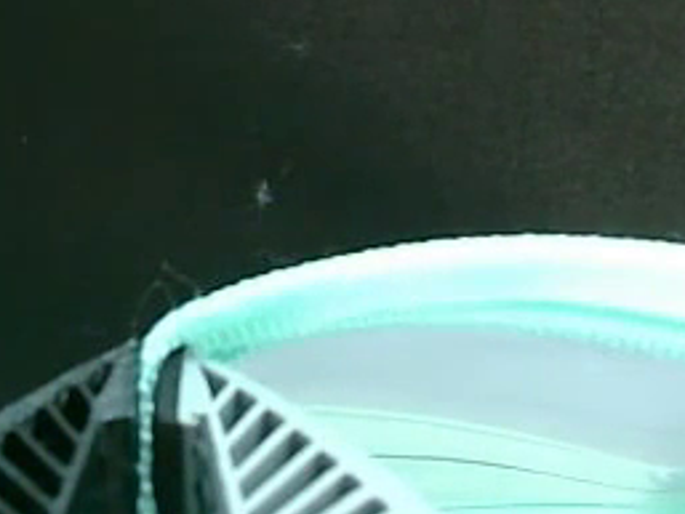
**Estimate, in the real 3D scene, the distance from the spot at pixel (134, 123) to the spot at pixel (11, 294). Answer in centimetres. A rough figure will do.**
5 cm

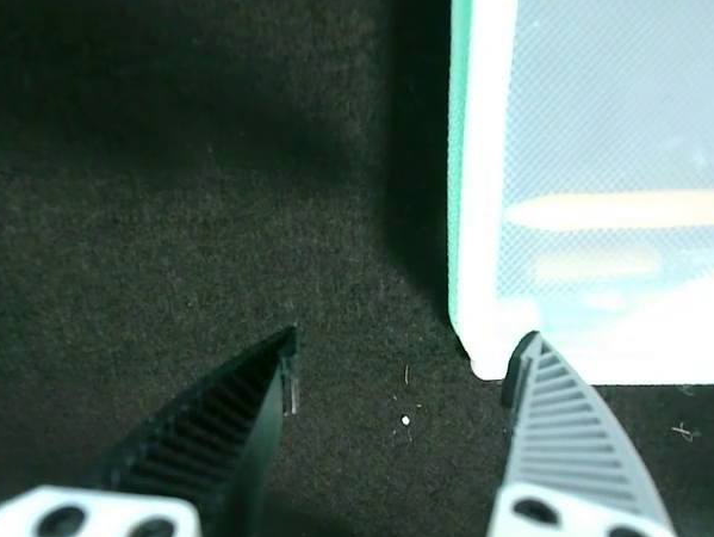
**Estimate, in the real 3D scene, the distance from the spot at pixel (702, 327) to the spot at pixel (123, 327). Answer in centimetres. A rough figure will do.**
20 cm

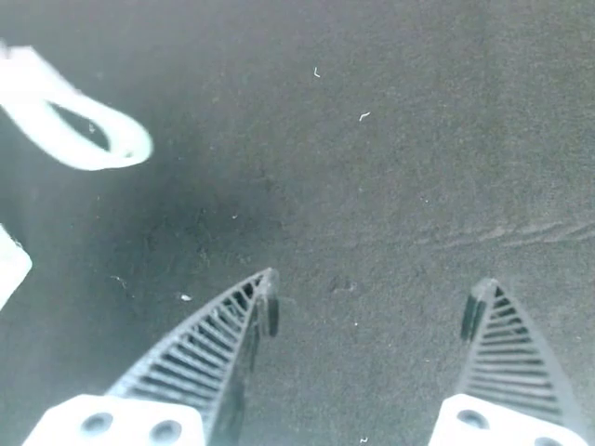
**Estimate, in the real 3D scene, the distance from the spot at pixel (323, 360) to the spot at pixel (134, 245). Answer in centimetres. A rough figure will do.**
16 cm

